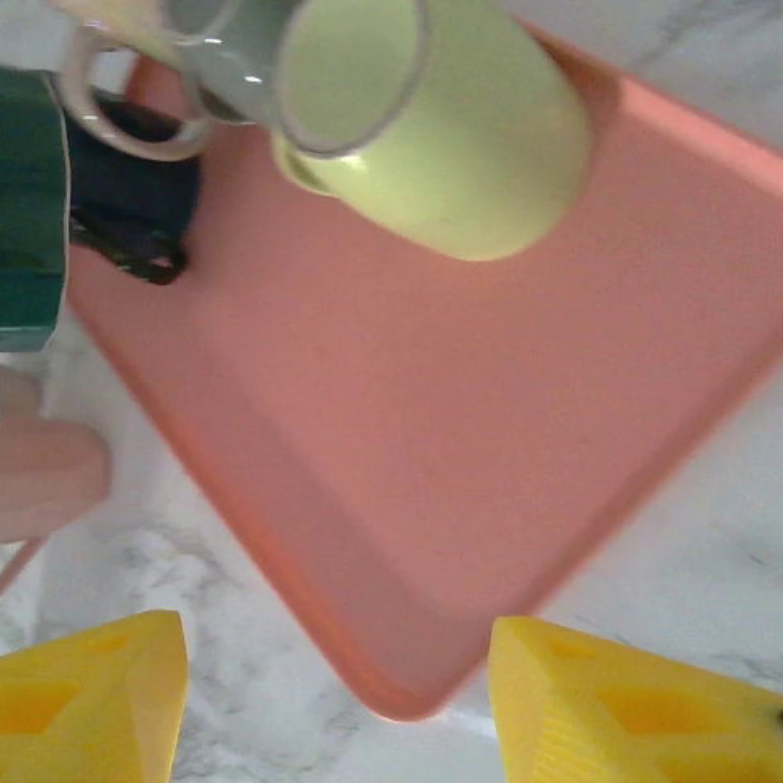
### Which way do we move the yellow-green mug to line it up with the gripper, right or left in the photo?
left

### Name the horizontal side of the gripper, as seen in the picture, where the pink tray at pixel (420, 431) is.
right

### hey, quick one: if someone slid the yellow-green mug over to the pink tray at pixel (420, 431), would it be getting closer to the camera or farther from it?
farther

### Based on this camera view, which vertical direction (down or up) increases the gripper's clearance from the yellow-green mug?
down

